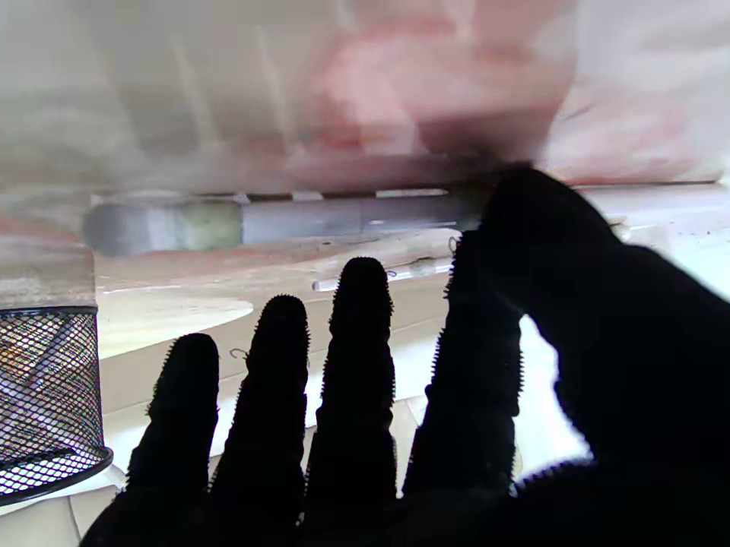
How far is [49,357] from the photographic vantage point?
23.0 centimetres

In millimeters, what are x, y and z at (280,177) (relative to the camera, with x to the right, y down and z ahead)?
(-15, -17, 73)

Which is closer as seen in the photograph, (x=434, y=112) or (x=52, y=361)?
(x=434, y=112)

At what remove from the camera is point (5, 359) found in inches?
8.61

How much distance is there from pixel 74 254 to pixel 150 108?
92 millimetres

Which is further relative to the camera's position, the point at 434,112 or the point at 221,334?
the point at 221,334

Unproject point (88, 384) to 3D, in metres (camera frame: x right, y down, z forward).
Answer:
(-0.173, 0.069, 0.250)

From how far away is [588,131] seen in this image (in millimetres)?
71

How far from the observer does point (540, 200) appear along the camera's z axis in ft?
0.256

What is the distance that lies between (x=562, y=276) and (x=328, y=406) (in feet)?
0.248

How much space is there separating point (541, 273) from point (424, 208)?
37 mm

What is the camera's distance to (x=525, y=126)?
65 millimetres

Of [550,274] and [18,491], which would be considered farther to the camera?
[18,491]

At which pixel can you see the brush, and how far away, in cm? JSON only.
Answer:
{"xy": [297, 219], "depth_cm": 9.3}

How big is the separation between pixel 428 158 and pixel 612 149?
3.8cm

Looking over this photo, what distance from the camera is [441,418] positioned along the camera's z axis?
110mm

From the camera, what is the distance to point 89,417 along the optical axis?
245 millimetres

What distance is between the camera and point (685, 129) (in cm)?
7.7
